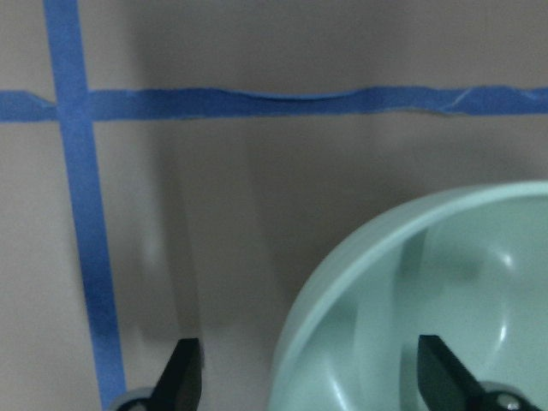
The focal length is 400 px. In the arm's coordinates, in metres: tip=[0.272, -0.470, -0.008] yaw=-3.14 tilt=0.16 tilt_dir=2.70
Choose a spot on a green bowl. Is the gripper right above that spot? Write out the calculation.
Green bowl: at (449, 265)
Spot straight below the gripper: (307, 349)
Error right in the picture: about 0.053 m
Error up in the picture: about 0.035 m
Picture right, in the arm's axes = (cos(yaw), sin(yaw)) = (cos(-3.14), sin(-3.14)) = (-1.000, -0.002)
Picture up, in the arm's axes = (-sin(yaw), cos(yaw)) = (0.002, -1.000)
Move = error right * picture right + error up * picture up = 0.053 * (-1.000, -0.002) + 0.035 * (0.002, -1.000) = (-0.053, -0.035) m
Target = tip + move = (0.272, -0.470) + (-0.053, -0.035) = (0.219, -0.505) m
Distance to move = sqrt((-0.053)^2 + (-0.035)^2) = 0.064 m
Lined up (within 0.02 m)? 0.064 >= 0.02, so no
